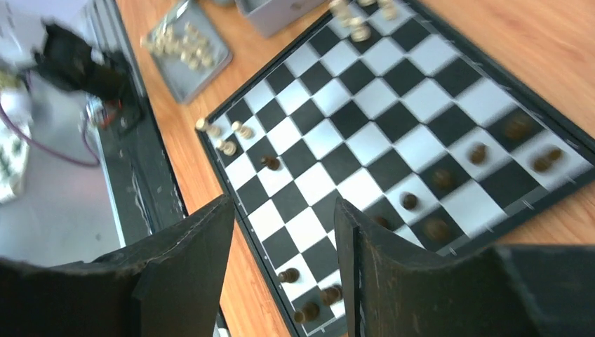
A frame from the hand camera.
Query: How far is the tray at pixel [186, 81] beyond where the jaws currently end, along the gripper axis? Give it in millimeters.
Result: 337
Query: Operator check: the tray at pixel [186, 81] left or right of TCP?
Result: left
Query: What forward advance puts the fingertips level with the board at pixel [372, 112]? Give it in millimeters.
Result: 168
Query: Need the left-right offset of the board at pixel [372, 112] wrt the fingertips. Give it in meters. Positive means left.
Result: -0.089
